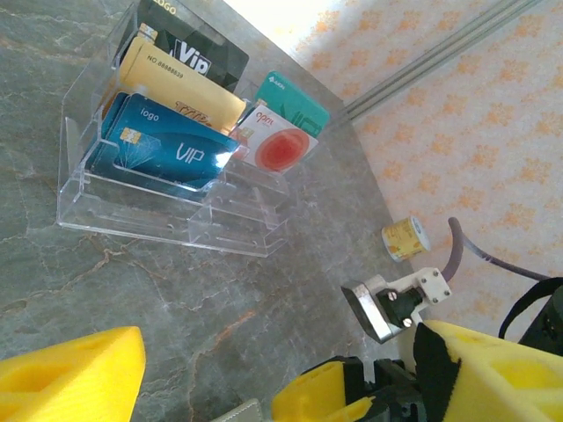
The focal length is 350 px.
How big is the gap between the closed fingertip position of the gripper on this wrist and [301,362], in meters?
0.26

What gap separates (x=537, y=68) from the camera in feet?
2.27

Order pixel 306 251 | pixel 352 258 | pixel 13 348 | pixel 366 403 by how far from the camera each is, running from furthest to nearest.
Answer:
pixel 352 258
pixel 306 251
pixel 366 403
pixel 13 348

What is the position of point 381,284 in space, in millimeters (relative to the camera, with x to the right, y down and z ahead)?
(68, 47, 225)

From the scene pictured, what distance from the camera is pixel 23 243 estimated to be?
190mm

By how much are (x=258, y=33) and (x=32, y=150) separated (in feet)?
1.72

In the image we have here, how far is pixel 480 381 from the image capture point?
0.06m

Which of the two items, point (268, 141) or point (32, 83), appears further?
point (268, 141)

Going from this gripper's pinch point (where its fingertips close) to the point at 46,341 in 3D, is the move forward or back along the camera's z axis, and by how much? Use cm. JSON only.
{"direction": "forward", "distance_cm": 8.5}

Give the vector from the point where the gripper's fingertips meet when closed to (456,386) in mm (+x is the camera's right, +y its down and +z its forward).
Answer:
(35, 1, -24)

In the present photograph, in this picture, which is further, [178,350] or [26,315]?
[178,350]

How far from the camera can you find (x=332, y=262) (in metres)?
0.46

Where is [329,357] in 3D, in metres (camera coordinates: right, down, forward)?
(0.055, 0.154, 0.365)

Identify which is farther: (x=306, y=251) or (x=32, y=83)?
(x=306, y=251)

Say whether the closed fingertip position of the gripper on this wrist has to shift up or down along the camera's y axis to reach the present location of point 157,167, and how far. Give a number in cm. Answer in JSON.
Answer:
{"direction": "up", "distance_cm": 6.5}

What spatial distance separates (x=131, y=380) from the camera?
3.29 inches

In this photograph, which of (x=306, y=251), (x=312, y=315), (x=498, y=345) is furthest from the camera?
(x=306, y=251)

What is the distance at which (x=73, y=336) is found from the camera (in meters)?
0.19

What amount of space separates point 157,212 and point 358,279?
32.7 centimetres

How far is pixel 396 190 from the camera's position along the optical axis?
837mm

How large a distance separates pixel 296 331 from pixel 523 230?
559 millimetres

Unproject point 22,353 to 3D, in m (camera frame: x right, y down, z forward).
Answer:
(-0.126, 0.070, 0.169)

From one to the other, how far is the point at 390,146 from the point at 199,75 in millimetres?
725

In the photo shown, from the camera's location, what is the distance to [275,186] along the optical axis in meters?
0.34

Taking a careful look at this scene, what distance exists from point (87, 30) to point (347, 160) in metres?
0.52

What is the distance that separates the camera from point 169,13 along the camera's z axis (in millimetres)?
214

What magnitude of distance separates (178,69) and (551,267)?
2.347 feet
